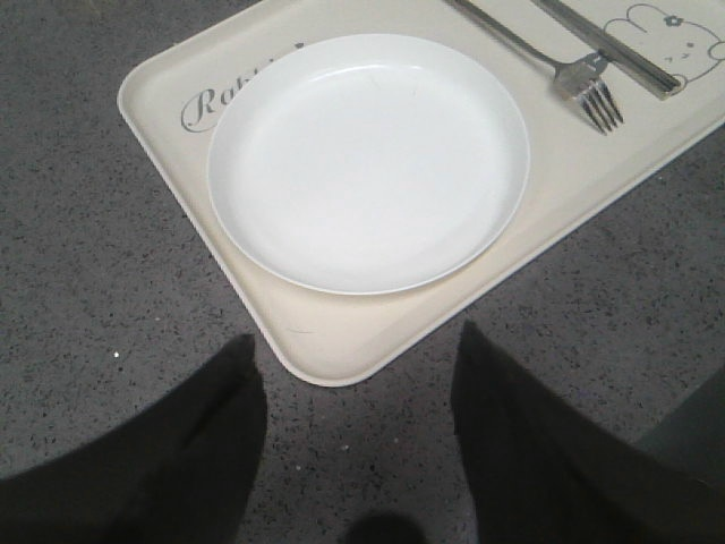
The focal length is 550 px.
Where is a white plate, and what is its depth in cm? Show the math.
Position in the image: (368, 159)
Edge pixels: (209, 164), (528, 164)
Size in pixels = 528 - 209 = 319 px
Physical size ~ 18.4 cm
Distance = focal length * physical size / size in pixels = 550 * 18.4 / 319 = 31.7 cm
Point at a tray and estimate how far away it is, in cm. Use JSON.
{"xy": [333, 340], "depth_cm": 28.7}
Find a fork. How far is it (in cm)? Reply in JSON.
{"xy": [578, 82], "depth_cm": 34.0}
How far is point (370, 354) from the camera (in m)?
0.281
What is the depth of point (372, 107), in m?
0.359
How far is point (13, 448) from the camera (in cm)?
27.4
